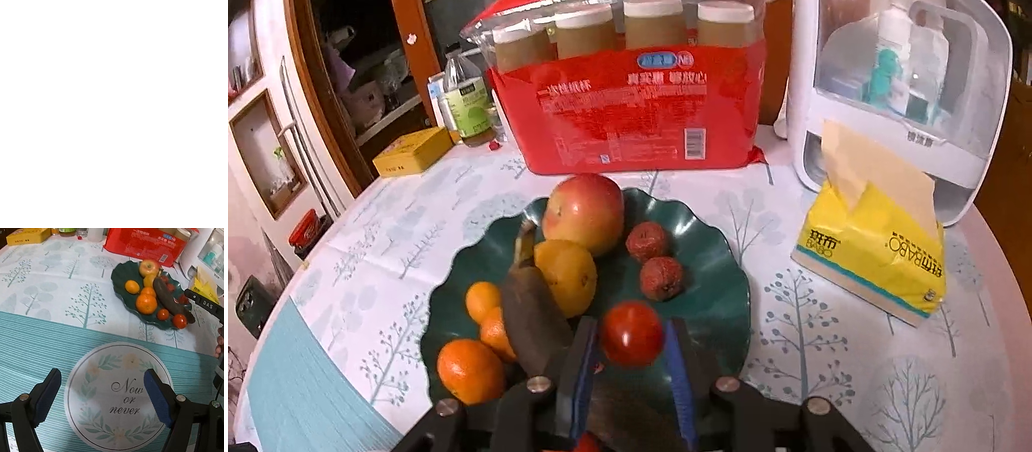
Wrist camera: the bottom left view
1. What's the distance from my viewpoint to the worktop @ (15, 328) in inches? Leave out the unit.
8.3
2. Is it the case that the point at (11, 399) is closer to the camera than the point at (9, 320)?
yes
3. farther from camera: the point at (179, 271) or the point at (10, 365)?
point at (179, 271)
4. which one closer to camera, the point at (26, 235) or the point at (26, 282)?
point at (26, 282)
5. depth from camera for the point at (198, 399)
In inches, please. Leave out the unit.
9.5
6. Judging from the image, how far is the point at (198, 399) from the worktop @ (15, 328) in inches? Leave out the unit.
16.7
